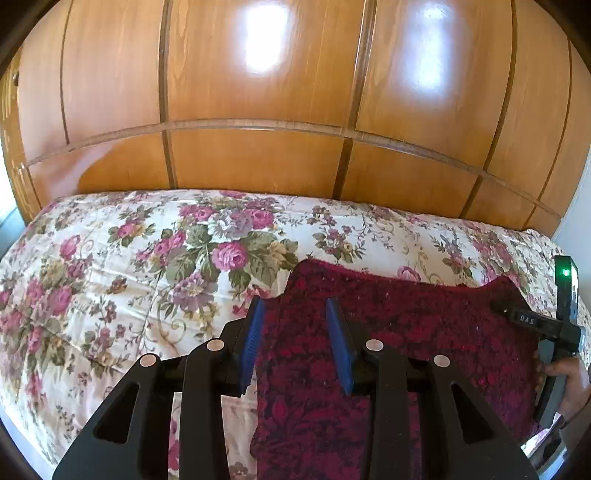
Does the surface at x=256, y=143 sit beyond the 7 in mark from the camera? Yes.
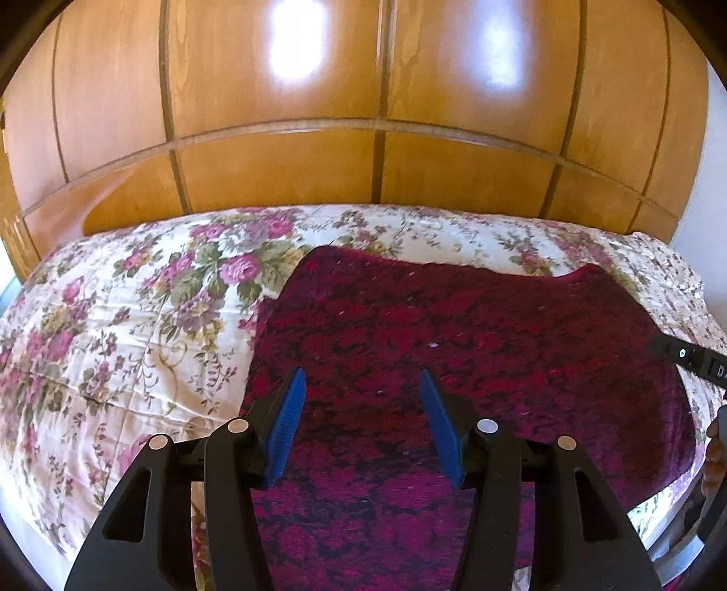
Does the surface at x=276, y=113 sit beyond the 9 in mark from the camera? Yes.
